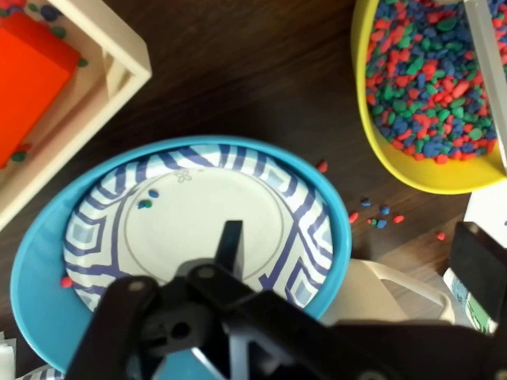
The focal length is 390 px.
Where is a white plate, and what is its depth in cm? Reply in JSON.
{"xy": [149, 217], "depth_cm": 24.0}
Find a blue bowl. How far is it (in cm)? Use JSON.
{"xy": [53, 315], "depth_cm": 20.2}
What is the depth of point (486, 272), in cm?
13.4
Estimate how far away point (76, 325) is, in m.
0.22
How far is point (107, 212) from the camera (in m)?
0.20
